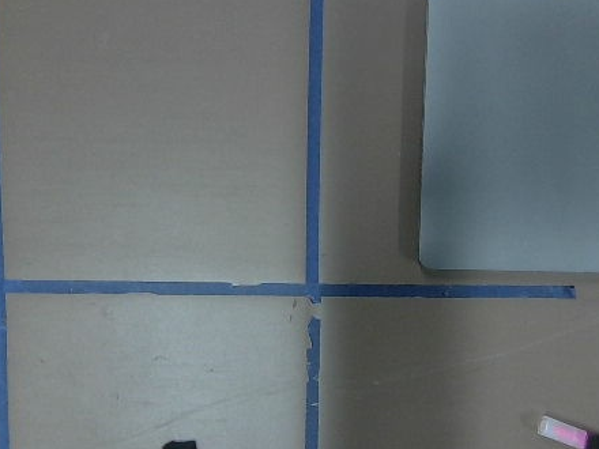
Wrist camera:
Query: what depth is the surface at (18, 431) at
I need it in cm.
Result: 50.8cm
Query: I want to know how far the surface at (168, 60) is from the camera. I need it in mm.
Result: 479mm
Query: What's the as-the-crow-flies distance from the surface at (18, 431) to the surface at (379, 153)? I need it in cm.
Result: 35.6cm
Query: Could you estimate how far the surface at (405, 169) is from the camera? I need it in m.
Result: 0.481m
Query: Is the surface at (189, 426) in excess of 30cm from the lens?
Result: yes
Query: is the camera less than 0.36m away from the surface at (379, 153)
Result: no
